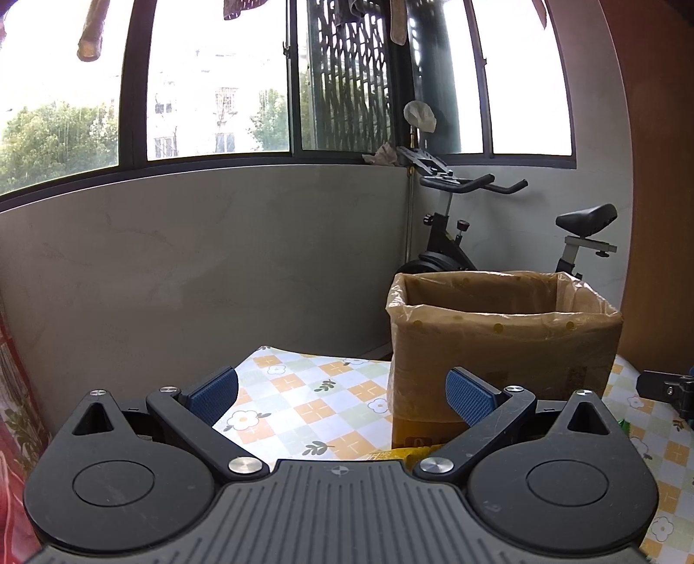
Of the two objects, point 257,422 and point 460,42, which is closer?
point 257,422

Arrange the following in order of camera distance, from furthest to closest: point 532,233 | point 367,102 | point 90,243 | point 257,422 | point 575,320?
1. point 367,102
2. point 532,233
3. point 90,243
4. point 257,422
5. point 575,320

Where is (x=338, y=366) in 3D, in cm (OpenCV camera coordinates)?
(-0.8, 15.2, 67.3)

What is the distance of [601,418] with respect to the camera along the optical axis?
6.6 centimetres

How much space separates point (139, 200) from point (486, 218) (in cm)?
145.1

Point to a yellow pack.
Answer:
(391, 456)

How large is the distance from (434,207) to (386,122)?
63.6 centimetres

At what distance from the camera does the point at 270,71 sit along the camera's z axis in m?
1.208

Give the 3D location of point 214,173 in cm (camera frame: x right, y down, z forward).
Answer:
(-45.7, -43.2, 104.3)

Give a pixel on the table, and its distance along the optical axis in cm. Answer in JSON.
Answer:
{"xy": [304, 404], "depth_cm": 55.4}

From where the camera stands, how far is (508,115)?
128.1cm

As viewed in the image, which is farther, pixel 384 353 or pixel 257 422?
pixel 384 353

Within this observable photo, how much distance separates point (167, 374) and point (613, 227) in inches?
70.56

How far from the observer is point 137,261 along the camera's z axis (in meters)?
0.937

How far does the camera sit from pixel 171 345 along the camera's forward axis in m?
1.076

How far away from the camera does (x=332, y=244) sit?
1451 mm

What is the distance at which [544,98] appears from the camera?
3.607 feet

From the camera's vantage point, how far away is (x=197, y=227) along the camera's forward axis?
1.052 m

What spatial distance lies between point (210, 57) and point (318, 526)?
1.538 m
